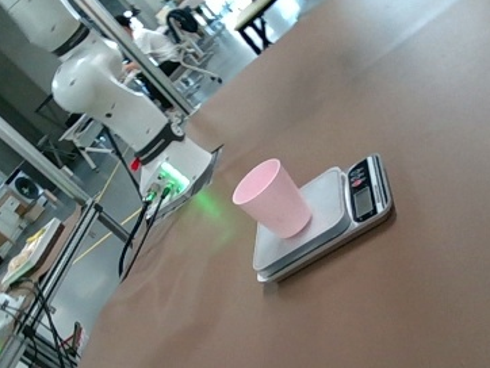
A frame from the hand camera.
### teleop here, will the pink cup fit between the pads at 0.1m open? True or false?
true

### What is the maximum extent of the pink cup?
0.100m

### What's the distance between the scale @ (349, 202) and the pink cup @ (268, 195)?
0.110m

